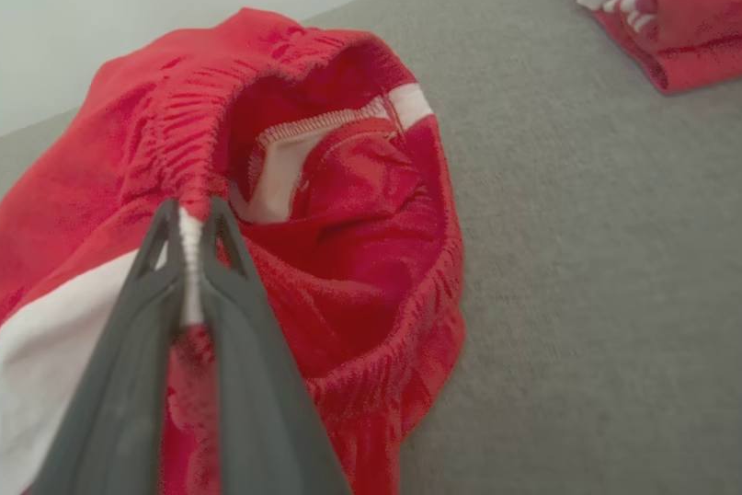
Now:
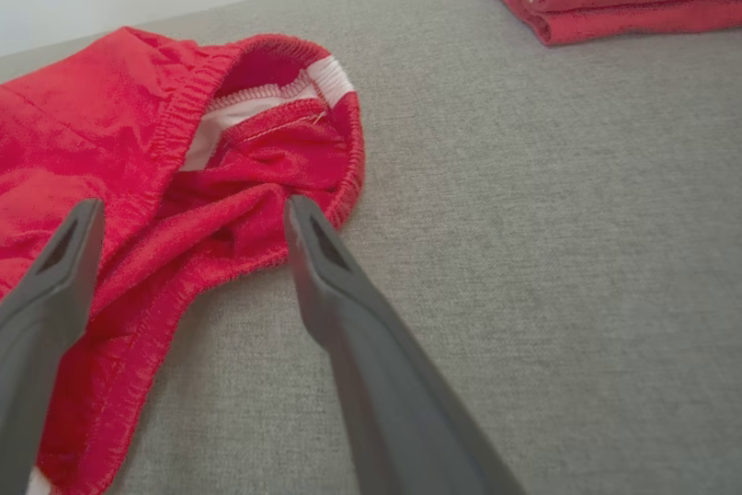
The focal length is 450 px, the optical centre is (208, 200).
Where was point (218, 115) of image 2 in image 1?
moved
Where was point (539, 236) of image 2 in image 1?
[670, 405]
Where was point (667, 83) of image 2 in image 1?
out of view
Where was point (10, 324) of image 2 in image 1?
on the gripper
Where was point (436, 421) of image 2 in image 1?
on the gripper
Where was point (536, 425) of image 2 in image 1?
out of view
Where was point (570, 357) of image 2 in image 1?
out of view
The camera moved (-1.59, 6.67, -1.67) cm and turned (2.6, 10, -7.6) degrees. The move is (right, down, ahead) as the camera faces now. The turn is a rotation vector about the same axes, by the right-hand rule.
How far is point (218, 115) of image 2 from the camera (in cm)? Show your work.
Same point in image 1: it moved, so can't triangulate
Estimated depth: about 18.2 cm
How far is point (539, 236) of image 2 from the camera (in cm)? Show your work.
Same point in image 1: (670, 405)
Lens distortion: too large to triangulate
Estimated depth: about 15.3 cm
